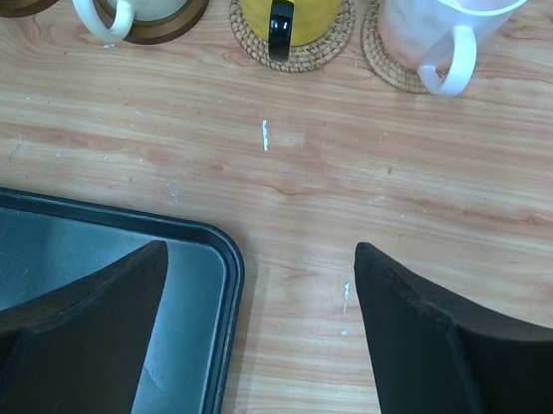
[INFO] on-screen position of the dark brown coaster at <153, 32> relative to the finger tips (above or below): Above.
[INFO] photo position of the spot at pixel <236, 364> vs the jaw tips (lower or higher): Lower.
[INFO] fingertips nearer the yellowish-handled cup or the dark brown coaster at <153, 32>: The yellowish-handled cup.
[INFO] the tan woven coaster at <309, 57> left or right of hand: Right.
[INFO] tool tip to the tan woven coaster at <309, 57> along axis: 223 mm.
